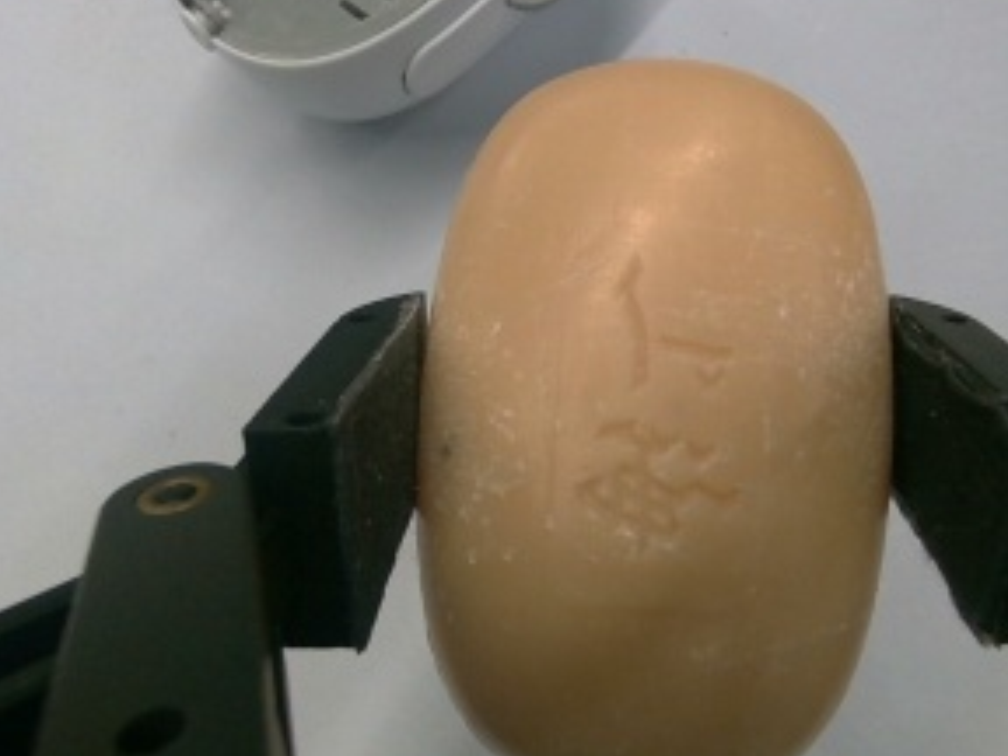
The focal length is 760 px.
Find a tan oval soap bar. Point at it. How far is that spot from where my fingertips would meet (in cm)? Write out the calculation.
Where the fingertips would meet: at (635, 335), depth ≈ 10.8 cm
Tan oval soap bar: at (656, 393), depth ≈ 8.2 cm
Forward = object depth - fingertip depth = 8.2 - 10.8 = -2.6 cm
Right of the fingertips ≈ 0.1 cm
Down from the fingertips ≈ 0.7 cm
Distance = √(forward² + right² + down²) = √((-2.6)² + 0.1² + 0.7²) = 2.7 cm
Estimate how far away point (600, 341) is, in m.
0.083
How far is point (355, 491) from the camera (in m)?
0.077
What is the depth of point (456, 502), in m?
0.088
